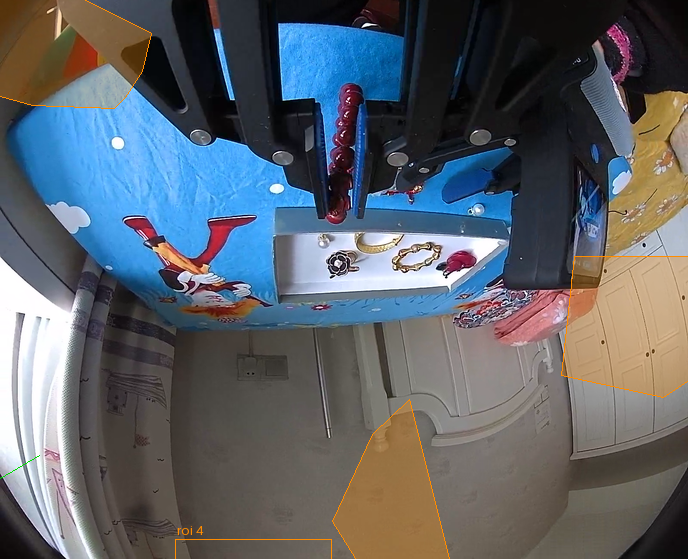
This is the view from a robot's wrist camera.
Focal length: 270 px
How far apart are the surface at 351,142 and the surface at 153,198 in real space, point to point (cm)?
Roughly 19.9 cm
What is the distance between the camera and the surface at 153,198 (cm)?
Roughly 19.6 cm
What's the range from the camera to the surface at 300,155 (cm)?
Roughly 7.6 cm
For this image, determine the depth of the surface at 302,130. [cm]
Roughly 6.7 cm
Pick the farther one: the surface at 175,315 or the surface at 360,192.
The surface at 175,315
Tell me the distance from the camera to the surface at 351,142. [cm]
Roughly 11.5 cm
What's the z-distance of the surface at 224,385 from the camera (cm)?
Roughly 77.6 cm
